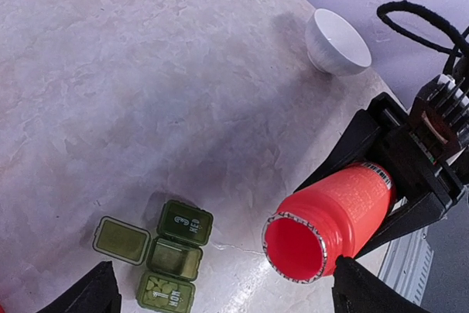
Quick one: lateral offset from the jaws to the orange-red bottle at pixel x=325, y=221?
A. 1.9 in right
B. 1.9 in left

A

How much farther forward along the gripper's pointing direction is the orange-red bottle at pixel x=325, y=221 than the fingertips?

1.1 in.

